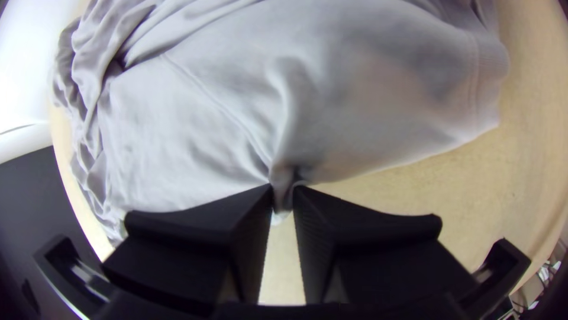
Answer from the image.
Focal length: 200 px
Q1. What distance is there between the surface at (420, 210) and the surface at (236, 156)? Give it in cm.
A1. 12.0 cm

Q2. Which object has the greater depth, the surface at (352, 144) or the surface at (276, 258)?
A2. the surface at (276, 258)

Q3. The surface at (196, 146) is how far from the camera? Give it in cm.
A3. 11.8 cm

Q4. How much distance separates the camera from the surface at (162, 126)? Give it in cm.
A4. 12.1 cm

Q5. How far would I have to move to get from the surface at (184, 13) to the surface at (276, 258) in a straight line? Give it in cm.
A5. 18.3 cm

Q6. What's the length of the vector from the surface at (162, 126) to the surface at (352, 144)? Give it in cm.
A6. 11.9 cm

